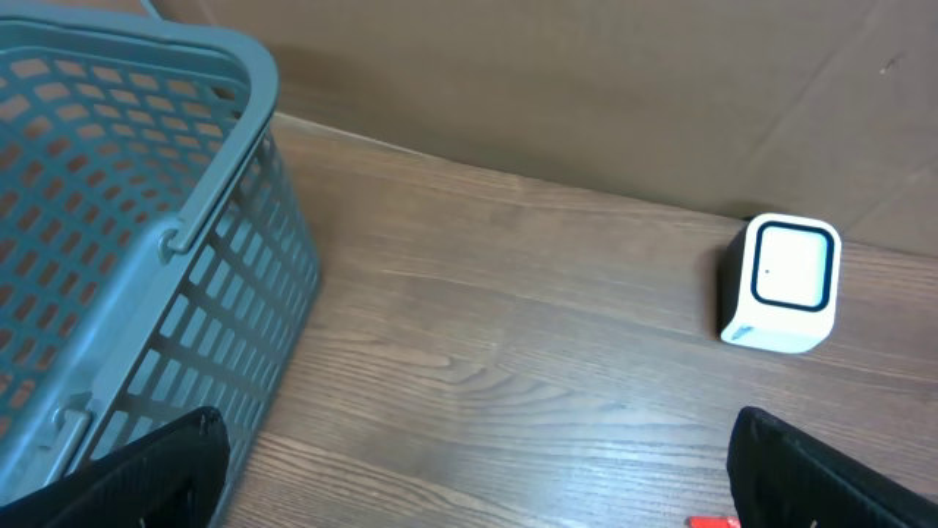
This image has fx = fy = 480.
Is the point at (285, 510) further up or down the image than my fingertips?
down
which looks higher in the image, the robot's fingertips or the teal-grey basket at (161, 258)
the teal-grey basket at (161, 258)
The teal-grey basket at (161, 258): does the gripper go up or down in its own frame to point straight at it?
down
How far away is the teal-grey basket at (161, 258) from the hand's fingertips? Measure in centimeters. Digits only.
25.7
